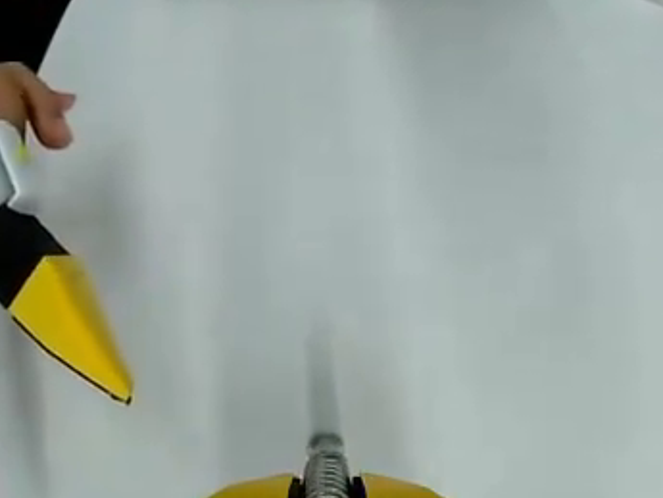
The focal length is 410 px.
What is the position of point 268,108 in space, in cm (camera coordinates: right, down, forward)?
(-3.8, -8.8, 24.0)

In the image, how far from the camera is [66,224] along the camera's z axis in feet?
0.70

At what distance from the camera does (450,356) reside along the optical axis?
0.19 meters

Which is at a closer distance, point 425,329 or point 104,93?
point 425,329

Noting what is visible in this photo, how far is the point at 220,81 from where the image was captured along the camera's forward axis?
0.815 feet

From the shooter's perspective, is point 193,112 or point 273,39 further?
point 273,39

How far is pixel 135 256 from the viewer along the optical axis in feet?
0.68

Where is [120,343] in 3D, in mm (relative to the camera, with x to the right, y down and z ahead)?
(-111, 47, 190)

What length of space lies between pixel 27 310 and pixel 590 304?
0.27 m

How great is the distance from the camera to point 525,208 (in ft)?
0.73

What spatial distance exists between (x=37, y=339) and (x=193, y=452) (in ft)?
0.37

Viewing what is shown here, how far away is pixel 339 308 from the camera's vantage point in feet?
0.66

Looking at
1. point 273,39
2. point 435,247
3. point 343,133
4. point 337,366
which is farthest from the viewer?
point 273,39

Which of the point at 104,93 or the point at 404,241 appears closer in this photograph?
the point at 404,241

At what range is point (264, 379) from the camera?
187 mm

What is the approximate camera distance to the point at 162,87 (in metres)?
0.25

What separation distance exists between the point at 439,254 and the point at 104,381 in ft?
0.56

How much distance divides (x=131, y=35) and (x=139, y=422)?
11.25 inches

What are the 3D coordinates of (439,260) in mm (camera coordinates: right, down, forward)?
(57, 5, 210)

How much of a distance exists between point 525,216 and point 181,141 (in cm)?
21.0

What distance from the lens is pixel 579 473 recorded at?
6.76 inches

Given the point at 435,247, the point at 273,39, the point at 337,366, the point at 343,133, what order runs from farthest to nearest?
the point at 273,39, the point at 343,133, the point at 435,247, the point at 337,366

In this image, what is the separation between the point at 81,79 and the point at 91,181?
10.5 cm
